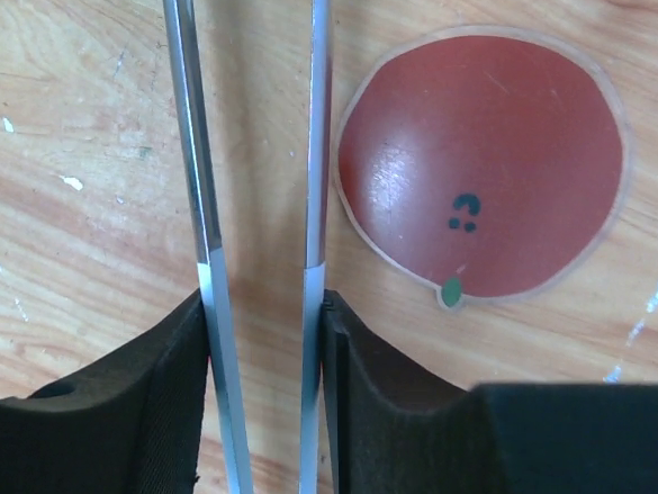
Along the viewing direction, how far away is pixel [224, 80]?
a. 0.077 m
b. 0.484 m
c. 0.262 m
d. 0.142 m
d
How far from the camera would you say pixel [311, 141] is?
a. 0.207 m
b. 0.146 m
b
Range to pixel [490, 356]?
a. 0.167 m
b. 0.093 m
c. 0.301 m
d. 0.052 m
a
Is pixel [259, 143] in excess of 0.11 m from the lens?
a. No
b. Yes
b
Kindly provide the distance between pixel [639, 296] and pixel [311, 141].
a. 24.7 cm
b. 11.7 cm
b
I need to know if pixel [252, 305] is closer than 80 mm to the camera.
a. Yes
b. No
b
